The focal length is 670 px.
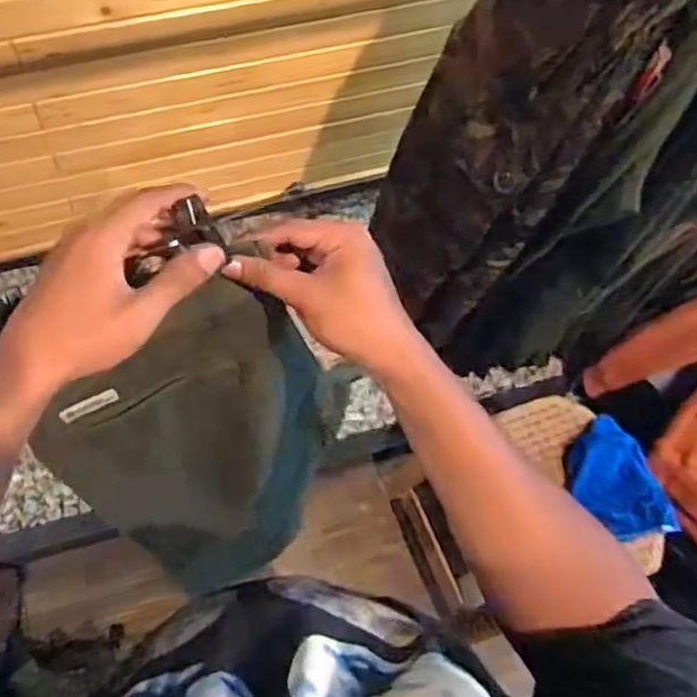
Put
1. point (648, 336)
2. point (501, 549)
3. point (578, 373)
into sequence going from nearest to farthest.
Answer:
point (501, 549)
point (648, 336)
point (578, 373)

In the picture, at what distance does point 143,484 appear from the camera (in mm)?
764

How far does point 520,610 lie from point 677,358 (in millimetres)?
1080

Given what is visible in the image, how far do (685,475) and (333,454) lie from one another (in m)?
0.634

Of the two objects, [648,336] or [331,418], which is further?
[648,336]

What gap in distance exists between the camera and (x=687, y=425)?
1303mm

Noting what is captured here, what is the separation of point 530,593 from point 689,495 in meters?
0.964

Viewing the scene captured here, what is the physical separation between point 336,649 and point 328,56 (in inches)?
44.98

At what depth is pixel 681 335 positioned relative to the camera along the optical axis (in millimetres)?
1425

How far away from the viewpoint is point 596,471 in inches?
47.44

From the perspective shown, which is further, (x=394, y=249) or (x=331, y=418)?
(x=394, y=249)

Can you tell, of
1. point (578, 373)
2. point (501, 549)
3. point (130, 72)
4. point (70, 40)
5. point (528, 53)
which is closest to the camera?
point (501, 549)

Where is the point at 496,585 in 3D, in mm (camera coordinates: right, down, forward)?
(92, 153, 486)

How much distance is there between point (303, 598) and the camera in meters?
0.478

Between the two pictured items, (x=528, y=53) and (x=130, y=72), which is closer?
(x=528, y=53)

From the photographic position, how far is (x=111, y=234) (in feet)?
1.212

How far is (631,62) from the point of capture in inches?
28.58

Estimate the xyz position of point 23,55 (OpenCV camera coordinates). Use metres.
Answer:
(-0.537, -0.484, 0.995)

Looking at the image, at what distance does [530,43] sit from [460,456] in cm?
57.2

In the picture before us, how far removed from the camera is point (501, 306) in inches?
47.33

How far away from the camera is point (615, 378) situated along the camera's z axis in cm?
148.3

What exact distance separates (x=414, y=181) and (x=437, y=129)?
4.03 inches

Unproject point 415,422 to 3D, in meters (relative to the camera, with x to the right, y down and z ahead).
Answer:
(0.040, 0.046, 0.469)
